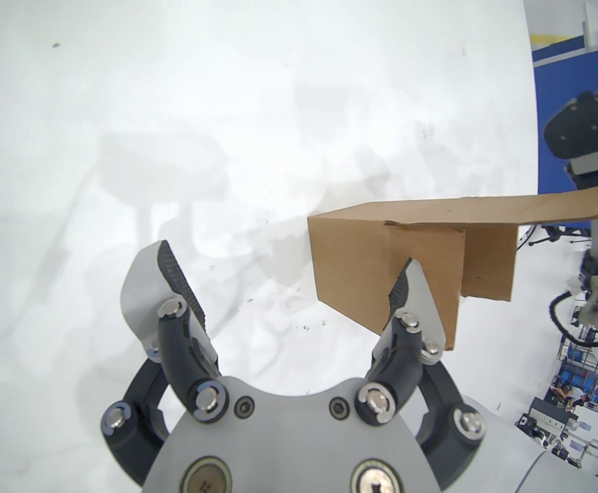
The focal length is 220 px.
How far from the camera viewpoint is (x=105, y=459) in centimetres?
14.9

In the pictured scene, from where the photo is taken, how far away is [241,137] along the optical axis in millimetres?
156

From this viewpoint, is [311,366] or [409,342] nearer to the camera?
[409,342]

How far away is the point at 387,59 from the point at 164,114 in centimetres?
21.2

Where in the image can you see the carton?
[365, 262]

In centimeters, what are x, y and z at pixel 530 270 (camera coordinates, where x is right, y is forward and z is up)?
(293.4, 254.7, -22.0)

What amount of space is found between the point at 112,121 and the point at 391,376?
0.182 m

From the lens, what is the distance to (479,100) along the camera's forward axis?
0.959 ft

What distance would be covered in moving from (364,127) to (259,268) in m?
0.162

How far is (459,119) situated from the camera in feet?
0.905

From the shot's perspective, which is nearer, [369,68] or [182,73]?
[182,73]

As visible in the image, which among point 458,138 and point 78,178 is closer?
point 78,178

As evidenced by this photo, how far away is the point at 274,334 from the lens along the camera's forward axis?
0.199m

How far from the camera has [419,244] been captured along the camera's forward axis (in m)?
0.117

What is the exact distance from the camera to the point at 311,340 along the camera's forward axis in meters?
0.221

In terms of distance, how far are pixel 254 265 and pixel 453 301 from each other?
0.131m

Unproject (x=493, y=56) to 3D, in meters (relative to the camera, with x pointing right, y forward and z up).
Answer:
(0.303, 0.296, 0.294)

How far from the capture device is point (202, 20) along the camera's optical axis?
5.14 inches
